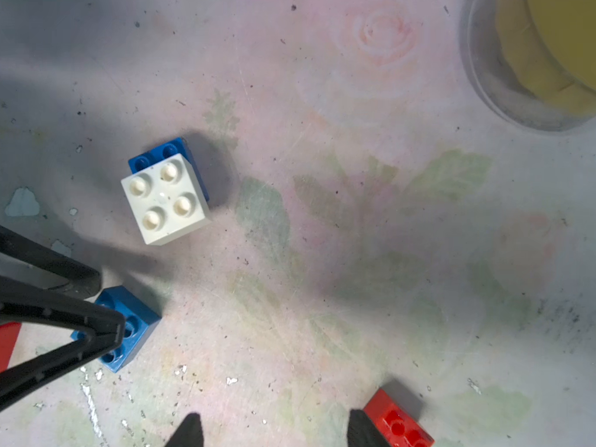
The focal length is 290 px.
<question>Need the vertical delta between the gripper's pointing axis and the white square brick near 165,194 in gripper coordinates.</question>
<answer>up by 49mm</answer>
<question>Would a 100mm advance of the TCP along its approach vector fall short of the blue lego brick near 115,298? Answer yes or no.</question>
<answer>no</answer>
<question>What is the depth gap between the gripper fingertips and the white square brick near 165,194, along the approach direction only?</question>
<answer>about 77mm</answer>
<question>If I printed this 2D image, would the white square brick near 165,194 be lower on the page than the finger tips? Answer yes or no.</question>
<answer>no</answer>
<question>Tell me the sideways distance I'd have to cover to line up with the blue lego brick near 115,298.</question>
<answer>left by 85mm</answer>
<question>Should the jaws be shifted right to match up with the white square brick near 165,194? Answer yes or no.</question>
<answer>no</answer>
